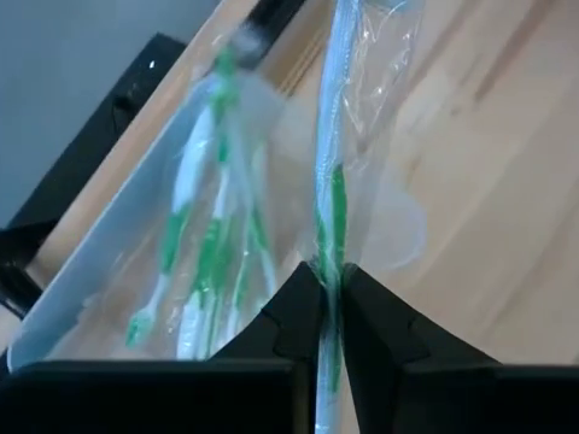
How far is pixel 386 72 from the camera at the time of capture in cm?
25.8

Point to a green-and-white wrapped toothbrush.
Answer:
[331, 181]

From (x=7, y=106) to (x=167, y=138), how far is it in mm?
1111

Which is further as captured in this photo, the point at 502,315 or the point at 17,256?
the point at 502,315

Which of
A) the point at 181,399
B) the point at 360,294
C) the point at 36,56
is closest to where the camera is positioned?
the point at 181,399

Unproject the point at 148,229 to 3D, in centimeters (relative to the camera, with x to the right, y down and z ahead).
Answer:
(-9.5, 0.9, 26.5)

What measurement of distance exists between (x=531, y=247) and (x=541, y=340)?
7.2cm

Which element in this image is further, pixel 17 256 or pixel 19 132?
pixel 19 132

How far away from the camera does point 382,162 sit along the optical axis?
0.27 metres

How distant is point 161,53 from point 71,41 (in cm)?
67.1

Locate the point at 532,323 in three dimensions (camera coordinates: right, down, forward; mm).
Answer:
(182, 80, 287)

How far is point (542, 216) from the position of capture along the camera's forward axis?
0.925 feet

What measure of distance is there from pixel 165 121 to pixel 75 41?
1051 mm

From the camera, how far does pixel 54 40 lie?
1.07 m

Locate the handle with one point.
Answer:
(329, 246)

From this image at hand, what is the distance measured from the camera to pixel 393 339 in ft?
0.21

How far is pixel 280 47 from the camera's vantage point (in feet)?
0.87

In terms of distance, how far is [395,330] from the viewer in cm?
6.8

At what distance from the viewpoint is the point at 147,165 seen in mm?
249
